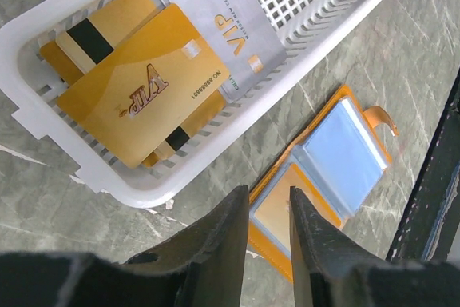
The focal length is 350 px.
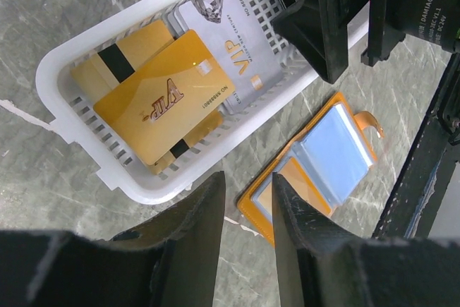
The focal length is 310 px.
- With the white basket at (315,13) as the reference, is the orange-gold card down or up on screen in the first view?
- down
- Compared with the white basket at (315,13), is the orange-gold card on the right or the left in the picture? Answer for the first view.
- left
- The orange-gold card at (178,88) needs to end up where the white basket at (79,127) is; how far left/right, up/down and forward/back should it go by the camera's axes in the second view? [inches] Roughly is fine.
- left 2 in, then down 1 in, then back 2 in
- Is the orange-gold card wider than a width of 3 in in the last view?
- no
